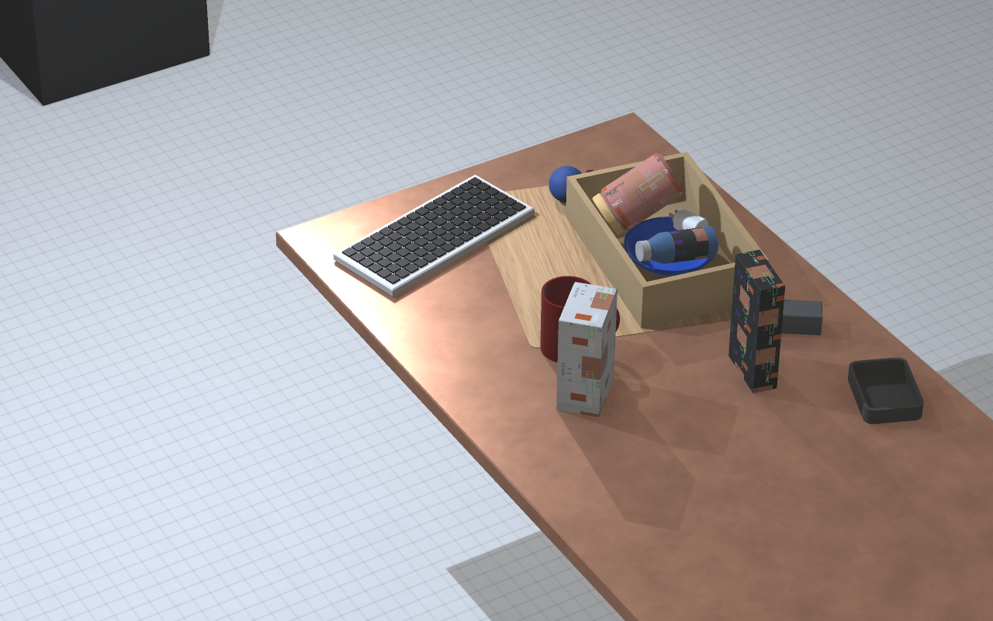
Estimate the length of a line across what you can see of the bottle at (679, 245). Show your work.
True size ≈ 12.5 cm
Edge pixels: (635, 251), (717, 241)
Size in pixels = √((717 - 635)² + (251 - 241)²) = 83 px
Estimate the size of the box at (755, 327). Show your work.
True size ≈ 20.2 cm
Edge pixels: (751, 391), (761, 252)
Size in pixels = √((761 - 751)² + (391 - 252)²) = 139 px
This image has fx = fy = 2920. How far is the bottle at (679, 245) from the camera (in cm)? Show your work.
Distance from the camera = focal length · true size / size in pixels = 2920 · 12.5 / 83 = 439.8 cm
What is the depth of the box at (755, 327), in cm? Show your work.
Distance from the camera = focal length · true size / size in pixels = 2920 · 20.2 / 139 = 424.3 cm
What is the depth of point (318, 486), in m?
5.088
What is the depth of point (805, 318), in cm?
424.8
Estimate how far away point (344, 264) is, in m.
4.388
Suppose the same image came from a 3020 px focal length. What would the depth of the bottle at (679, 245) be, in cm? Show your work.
Distance from the camera = focal length · true size / size in pixels = 3020 · 12.5 / 83 = 454.8 cm
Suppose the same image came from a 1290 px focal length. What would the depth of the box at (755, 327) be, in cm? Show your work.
Distance from the camera = focal length · true size / size in pixels = 1290 · 20.2 / 139 = 187.5 cm
